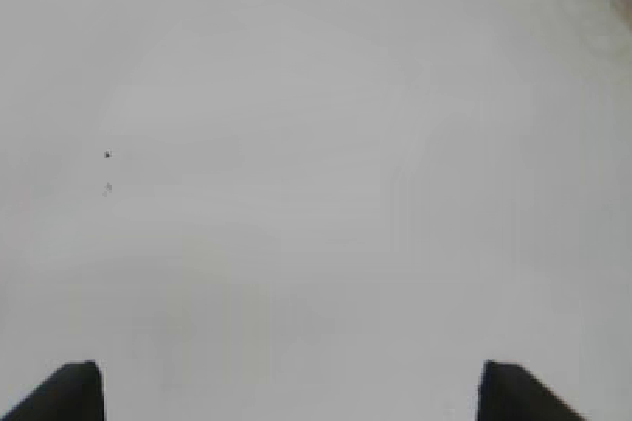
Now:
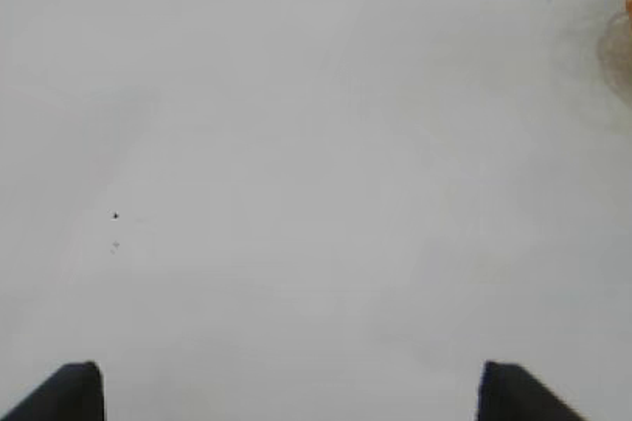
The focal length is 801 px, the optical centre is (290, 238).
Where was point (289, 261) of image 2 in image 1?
[281, 206]
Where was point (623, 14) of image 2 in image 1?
out of view
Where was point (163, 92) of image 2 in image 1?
[148, 16]
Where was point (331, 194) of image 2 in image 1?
[324, 133]
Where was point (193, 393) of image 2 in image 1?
[187, 344]
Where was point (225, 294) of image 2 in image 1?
[217, 241]
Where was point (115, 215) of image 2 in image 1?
[106, 154]
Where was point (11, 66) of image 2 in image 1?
out of view
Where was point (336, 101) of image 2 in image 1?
[329, 27]
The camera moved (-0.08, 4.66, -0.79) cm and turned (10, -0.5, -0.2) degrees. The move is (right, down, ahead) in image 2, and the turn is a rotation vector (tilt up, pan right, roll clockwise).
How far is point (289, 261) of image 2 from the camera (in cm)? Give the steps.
Same point in image 1: (281, 206)
Lens distortion: small
Corrected for the turn = (281, 206) rotated by (-10, 0.5, 0.2) degrees = (288, 346)
Disparity in y = 346 - 261 = 85 px
Pixels from centre = 346 - 238 = 108 px
Depth = (focal length * move down - pixels from centre * move ahead) / disparity = (801 * 4.66 - 108 * (-0.79)) / 85 = (3732.66 - (-85.32)) / 85 = 3817.98 / 85 = 44.9 cm
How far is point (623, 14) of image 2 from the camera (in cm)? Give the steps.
Same point in image 1: out of view, so can't triangulate
Depth: about 54.9 cm
